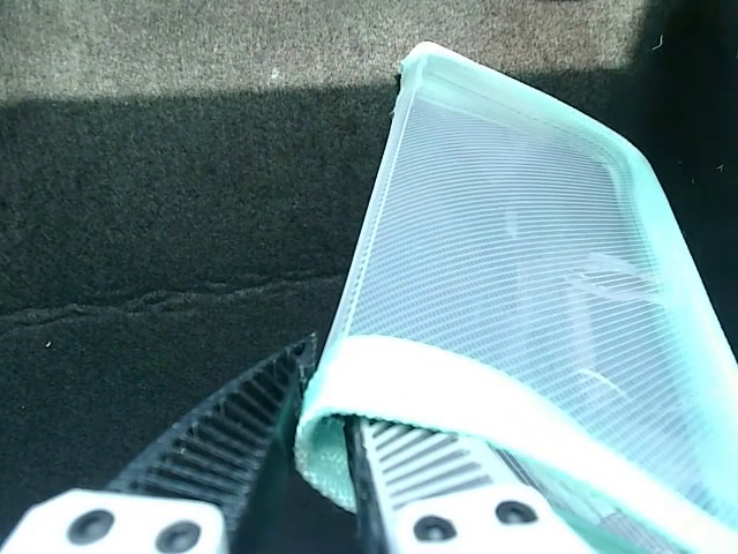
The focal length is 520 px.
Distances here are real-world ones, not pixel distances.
The segment joining point x=242, y=239 and point x=314, y=272 has a length of 1.5 in.
In this image, the depth of point x=503, y=35 is roughly 10.0 in.
Along the camera's viewing axis, point x=175, y=61 is 9.7 in out.
The segment joining point x=255, y=433 and point x=405, y=60 has a length of 8.1 in.
The camera's distance to point x=314, y=272 comes out to 10.1 in.
Relative to point x=255, y=433, point x=652, y=121 is further back by 6.6 in.
The z-distance from the camera to point x=405, y=60 is 9.9 in.
The real-world distance between point x=652, y=121 and point x=175, y=61 is approximately 9.2 in.
